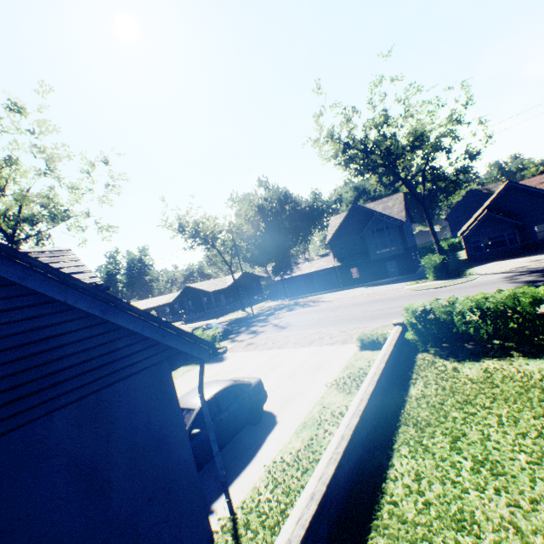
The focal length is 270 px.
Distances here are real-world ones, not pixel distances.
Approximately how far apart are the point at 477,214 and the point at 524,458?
33807 mm

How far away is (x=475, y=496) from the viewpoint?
4.58 meters

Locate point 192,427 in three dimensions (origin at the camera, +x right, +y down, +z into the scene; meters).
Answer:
(-2.06, 4.02, 7.05)

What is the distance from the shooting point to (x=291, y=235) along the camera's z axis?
74938 mm

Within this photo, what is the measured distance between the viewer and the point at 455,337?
10375mm

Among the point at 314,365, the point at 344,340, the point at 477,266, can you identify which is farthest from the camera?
the point at 477,266

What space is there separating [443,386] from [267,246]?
63748mm

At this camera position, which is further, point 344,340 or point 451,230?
point 451,230

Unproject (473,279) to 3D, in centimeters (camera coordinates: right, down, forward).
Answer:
(1618, 58, 2189)

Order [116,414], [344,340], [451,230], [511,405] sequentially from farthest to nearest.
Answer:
[451,230] → [344,340] → [511,405] → [116,414]

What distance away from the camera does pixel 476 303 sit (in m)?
9.87

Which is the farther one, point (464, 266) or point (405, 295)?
point (464, 266)

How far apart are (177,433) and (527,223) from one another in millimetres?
38331

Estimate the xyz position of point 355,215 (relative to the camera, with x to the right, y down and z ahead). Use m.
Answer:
(11.79, -7.96, 38.31)

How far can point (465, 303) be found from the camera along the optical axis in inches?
395

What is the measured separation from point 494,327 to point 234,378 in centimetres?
946

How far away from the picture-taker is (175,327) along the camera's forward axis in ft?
15.8

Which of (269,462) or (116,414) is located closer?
(116,414)

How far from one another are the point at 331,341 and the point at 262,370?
4.38 meters

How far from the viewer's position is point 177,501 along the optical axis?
4656 millimetres

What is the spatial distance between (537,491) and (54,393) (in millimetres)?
7580

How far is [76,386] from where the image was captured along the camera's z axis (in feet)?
12.7

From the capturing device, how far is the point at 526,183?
31.7 meters
